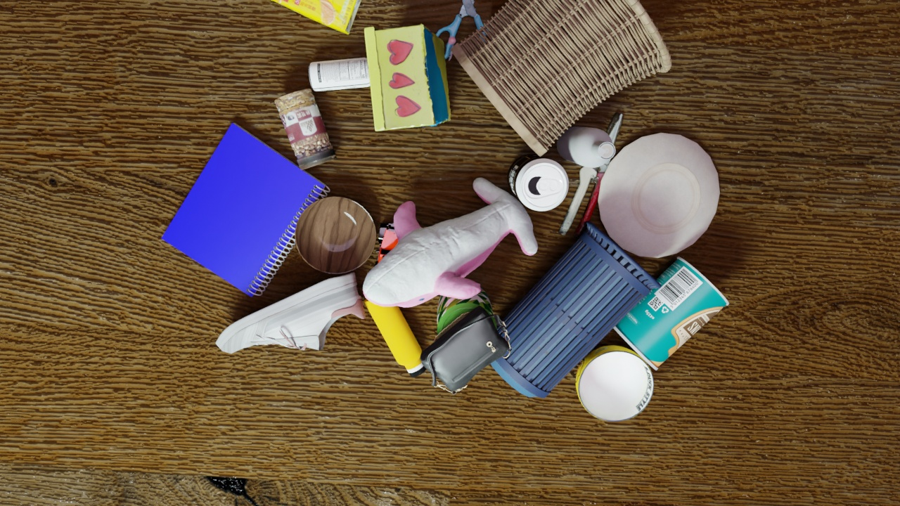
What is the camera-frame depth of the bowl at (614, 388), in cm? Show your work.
Edges: (575, 383), (654, 383)
True size parallel to the image plane ≈ 12.3 cm
Apparent size = 654 − 575 = 79 px
Focal length ≈ 650 px
Depth = focal length × true size ÷ apparent size = 650 × 12.3 ÷ 79 = 101.2 cm
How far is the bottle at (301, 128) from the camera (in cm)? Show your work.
Edges: (292, 92), (318, 164)
True size parallel to the image plane ≈ 11.1 cm
Apparent size = √((318 − 292)² + (164 − 92)²) = 77 px
Depth = focal length × true size ÷ apparent size = 650 × 11.1 ÷ 77 = 93.7 cm
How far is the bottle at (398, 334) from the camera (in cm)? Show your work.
Edges: (375, 304), (415, 376)
True size parallel to the image plane ≈ 12.9 cm
Apparent size = √((415 − 375)² + (376 − 304)²) = 82 px
Depth = focal length × true size ÷ apparent size = 650 × 12.9 ÷ 82 = 102.3 cm
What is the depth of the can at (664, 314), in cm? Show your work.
Edges: (633, 350), (706, 277)
True size parallel to the image plane ≈ 15.6 cm
Apparent size = √((706 − 633)² + (350 − 277)²) = 103 px
Depth = focal length × true size ÷ apparent size = 650 × 15.6 ÷ 103 = 98.4 cm
